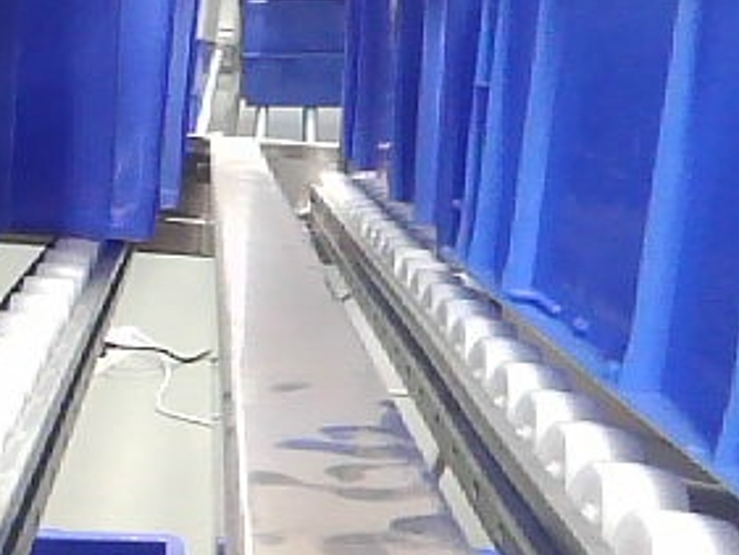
### What is the depth value of the spot at pixel (x=432, y=156)?
(1) 954 millimetres (2) 460 millimetres (3) 663 millimetres
3

### does the camera sit more than 400 millimetres from the steel divider at (x=319, y=451)
(1) No (2) Yes
1

### What distance is the spot at pixel (x=690, y=535) from the camera at?
(1) 289 millimetres (2) 152 millimetres
1

### Is the spot at pixel (x=503, y=501) nearer than 300 millimetres to the camera or not?
(1) No (2) Yes
1

### please estimate depth for the spot at pixel (x=703, y=138)
(1) 108 millimetres (2) 573 millimetres (3) 329 millimetres (4) 189 millimetres
3

### Which is farther from the spot the photo was taken from, the spot at pixel (x=274, y=453) or the spot at pixel (x=572, y=22)?
(1) the spot at pixel (x=572, y=22) (2) the spot at pixel (x=274, y=453)
1

